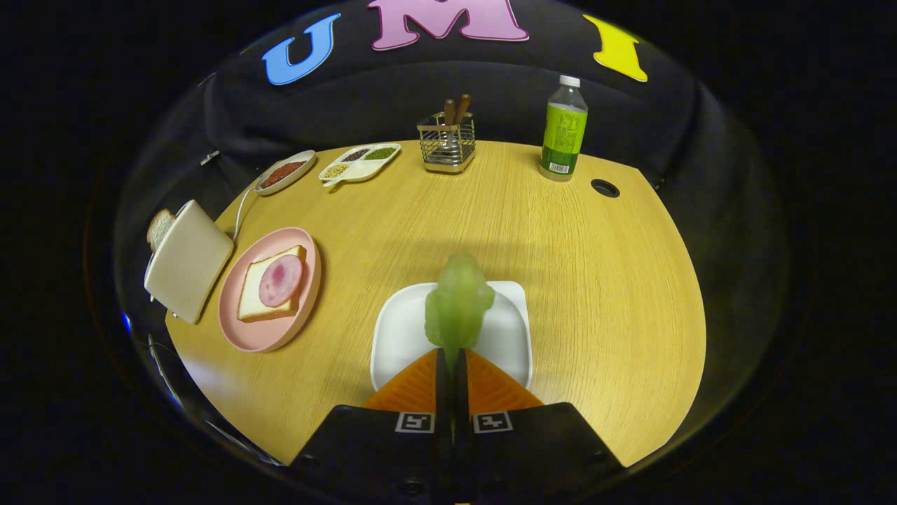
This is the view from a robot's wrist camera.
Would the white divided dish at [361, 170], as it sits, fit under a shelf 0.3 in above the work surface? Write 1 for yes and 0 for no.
0
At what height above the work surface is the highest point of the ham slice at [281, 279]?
Its top is 1.2 in up.
